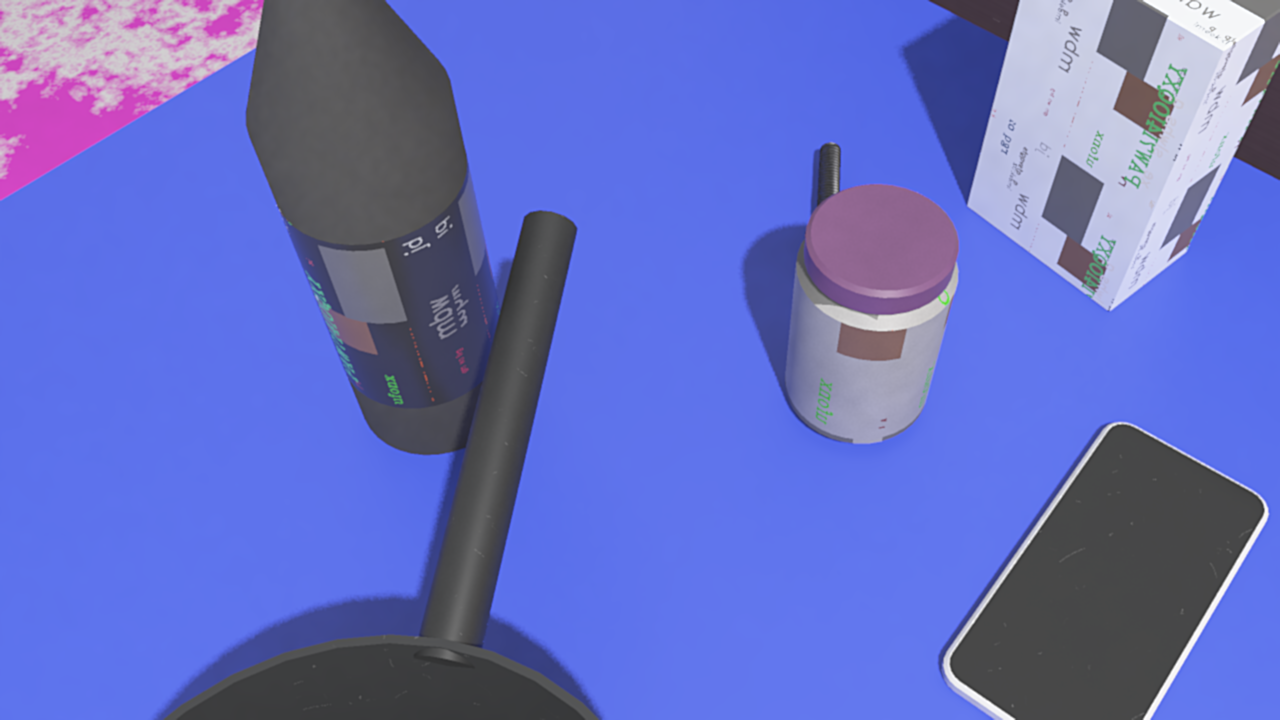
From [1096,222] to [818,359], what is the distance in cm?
16.5

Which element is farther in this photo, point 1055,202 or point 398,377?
point 1055,202

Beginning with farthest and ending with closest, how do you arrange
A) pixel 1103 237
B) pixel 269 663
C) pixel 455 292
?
pixel 1103 237 > pixel 455 292 > pixel 269 663

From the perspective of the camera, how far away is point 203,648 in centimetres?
52.1

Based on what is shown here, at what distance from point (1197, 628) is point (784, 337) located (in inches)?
8.89

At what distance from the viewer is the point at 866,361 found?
50.9 cm

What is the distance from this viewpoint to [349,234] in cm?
44.8

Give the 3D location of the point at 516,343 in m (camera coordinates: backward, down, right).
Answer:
(-0.441, -0.006, -0.045)

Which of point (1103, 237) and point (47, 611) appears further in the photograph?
point (1103, 237)

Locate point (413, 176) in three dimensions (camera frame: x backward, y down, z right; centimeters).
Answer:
(-43.6, -6.6, -8.2)

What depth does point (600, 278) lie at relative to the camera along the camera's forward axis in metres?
0.633

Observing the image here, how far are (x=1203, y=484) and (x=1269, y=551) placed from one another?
0.038 metres

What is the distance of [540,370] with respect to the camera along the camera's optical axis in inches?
17.45

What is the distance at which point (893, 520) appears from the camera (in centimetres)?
54.3

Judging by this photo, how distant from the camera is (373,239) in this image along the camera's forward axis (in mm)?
451

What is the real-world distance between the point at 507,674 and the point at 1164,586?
289mm

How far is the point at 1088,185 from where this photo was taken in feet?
1.873

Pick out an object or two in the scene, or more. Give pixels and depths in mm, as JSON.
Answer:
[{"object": "jar", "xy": [869, 311], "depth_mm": 487}]
